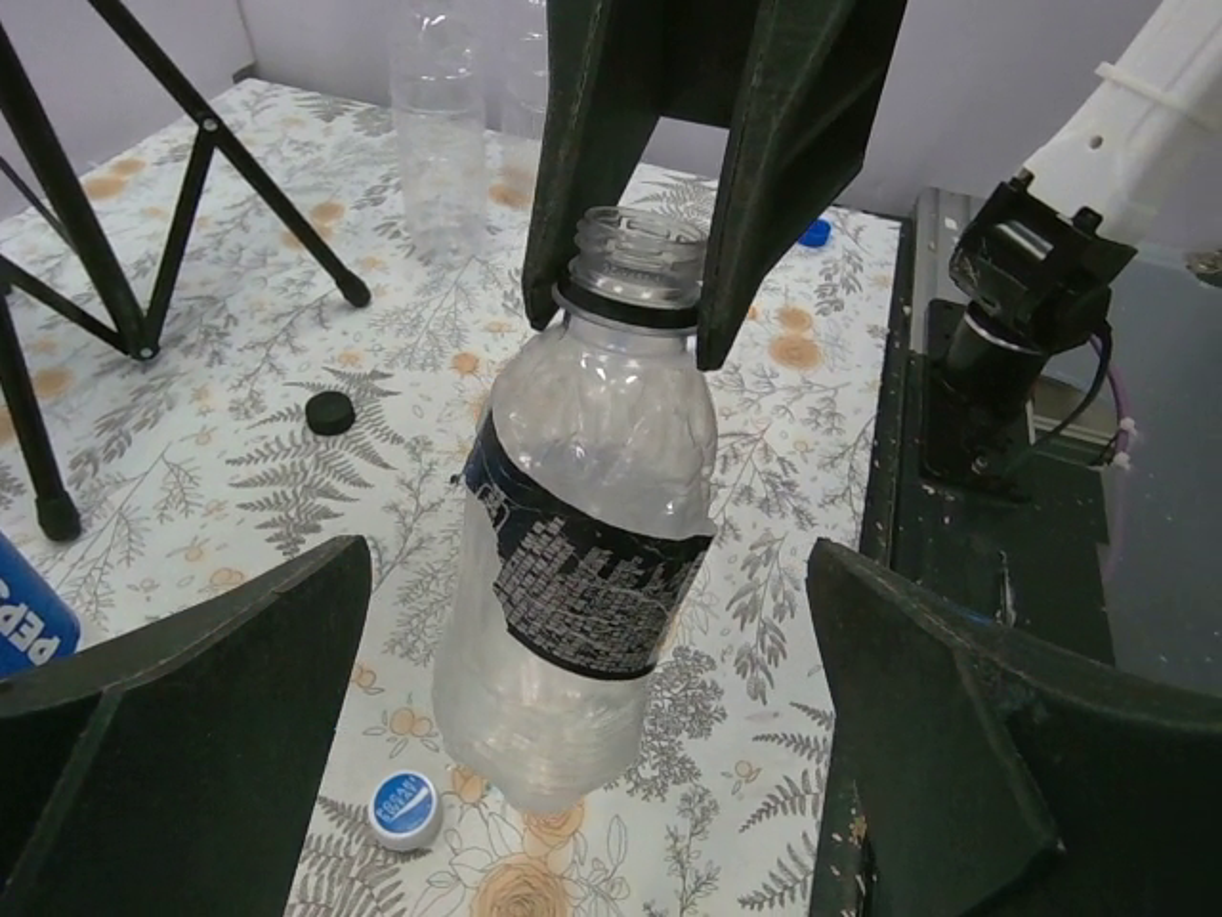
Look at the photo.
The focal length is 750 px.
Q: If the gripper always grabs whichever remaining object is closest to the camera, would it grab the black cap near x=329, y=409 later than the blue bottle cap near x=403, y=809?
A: yes
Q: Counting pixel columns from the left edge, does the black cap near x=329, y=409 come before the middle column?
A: yes
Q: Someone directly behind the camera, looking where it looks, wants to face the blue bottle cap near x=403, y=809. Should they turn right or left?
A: left
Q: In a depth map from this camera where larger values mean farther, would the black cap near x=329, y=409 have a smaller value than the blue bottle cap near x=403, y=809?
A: no
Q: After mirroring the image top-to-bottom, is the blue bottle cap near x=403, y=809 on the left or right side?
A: left
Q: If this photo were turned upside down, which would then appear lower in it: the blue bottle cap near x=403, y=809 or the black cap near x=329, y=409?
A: the black cap
